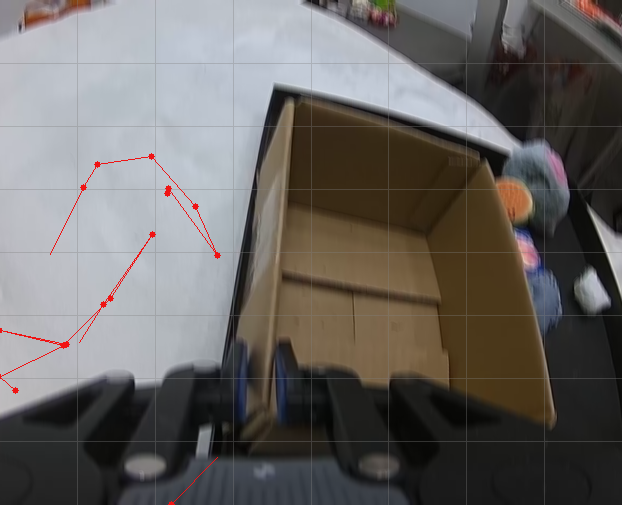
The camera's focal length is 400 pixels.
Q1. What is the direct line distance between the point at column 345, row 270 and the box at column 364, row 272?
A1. 1.5 cm

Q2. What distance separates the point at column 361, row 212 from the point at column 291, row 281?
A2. 8.5 cm

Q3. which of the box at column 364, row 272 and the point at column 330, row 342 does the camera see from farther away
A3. The box at column 364, row 272

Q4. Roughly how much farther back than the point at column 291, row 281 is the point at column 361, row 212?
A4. 4.4 cm

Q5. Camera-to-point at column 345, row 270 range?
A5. 28.1 cm

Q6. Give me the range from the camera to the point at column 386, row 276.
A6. 28.9 cm

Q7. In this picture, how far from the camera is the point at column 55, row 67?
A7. 39.5 cm

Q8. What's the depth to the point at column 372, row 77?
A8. 52.0 cm

